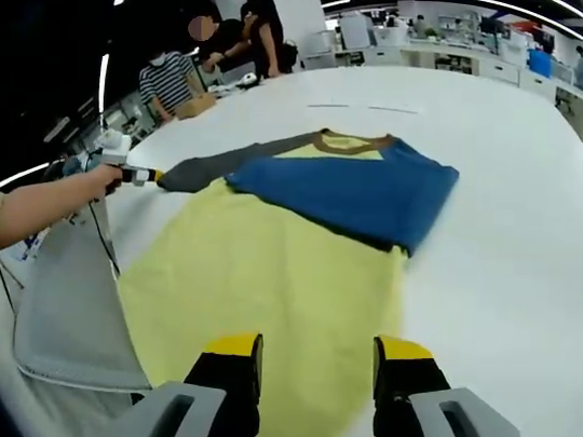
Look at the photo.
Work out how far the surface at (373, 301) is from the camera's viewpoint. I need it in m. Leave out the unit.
0.155

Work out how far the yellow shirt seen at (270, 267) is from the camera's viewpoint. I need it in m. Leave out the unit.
0.214

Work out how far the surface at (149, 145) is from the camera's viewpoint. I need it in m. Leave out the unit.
1.075

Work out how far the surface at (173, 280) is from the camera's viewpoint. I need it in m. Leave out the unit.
0.244

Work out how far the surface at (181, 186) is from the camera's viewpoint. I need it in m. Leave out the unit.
0.421

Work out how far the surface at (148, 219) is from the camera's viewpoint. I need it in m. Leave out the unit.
0.387

